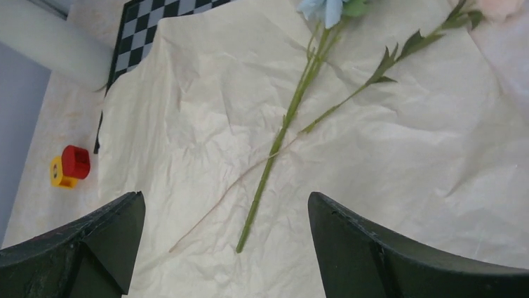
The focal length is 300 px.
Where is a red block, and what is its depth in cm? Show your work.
Location: (75, 154)
Opposite edges: (76, 147), (76, 178)
Apparent size = 178 − 147 = 31 px
Actual size ≈ 5.7 cm
Distance = focal length × actual size / apparent size = 300 × 5.7 / 31 = 55.2 cm
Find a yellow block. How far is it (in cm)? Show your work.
Location: (63, 181)
Opposite edges: (50, 163), (69, 188)
Apparent size = √((69 − 50)² + (188 − 163)²) = 31 px
Actual size ≈ 6.3 cm
Distance = focal length × actual size / apparent size = 300 × 6.3 / 31 = 61.0 cm
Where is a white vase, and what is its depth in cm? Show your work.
Location: (31, 30)
Opposite edges: (34, 61), (57, 17)
Apparent size = √((57 − 34)² + (61 − 17)²) = 50 px
Actual size ≈ 8.3 cm
Distance = focal length × actual size / apparent size = 300 × 8.3 / 50 = 49.8 cm
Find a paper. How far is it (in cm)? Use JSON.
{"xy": [416, 156], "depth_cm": 28.8}
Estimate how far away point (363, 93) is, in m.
0.33
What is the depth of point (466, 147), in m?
0.27
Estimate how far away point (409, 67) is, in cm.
31.2
